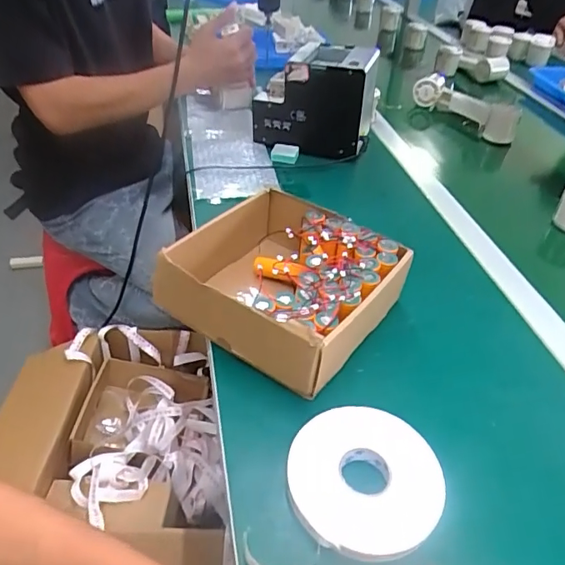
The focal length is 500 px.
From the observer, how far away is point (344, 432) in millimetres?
415

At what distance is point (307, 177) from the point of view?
813mm

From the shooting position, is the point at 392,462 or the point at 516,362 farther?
the point at 516,362

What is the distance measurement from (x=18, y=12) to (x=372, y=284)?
0.661 metres

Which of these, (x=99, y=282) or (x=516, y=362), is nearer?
(x=516, y=362)

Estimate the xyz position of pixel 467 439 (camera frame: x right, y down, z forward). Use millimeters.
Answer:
(165, 140, 444)

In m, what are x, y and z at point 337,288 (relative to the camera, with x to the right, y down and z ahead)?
(0.051, 0.006, 0.466)

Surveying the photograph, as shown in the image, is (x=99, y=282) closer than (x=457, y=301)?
No

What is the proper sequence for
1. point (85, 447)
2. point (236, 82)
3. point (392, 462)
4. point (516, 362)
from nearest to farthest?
point (392, 462), point (516, 362), point (85, 447), point (236, 82)

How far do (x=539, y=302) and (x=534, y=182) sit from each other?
3.581 feet

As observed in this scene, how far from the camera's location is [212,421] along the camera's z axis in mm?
858

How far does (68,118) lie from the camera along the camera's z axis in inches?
33.88

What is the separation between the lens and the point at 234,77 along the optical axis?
918 mm

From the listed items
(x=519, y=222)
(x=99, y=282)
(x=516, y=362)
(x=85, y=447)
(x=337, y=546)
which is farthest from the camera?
(x=519, y=222)

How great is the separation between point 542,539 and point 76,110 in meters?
0.877

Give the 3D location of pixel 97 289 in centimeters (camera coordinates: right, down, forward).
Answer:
(-41.4, 1.6, 111.2)

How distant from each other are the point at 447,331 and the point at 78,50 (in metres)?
0.751

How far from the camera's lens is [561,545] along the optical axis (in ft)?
1.330

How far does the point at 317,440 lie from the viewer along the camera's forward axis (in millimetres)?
408

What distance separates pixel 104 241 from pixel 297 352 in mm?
672

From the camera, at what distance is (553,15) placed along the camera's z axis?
4.195 feet

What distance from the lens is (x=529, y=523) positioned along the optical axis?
16.15 inches

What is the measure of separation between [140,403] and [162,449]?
5.86 inches
